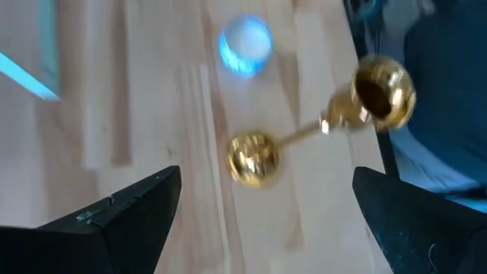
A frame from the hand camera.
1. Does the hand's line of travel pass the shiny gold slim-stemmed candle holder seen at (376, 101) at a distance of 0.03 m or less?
no
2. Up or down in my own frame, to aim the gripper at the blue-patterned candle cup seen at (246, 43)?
up
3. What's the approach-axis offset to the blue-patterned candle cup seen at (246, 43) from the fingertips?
8.6 in
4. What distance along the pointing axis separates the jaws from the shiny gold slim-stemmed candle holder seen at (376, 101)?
0.7 in
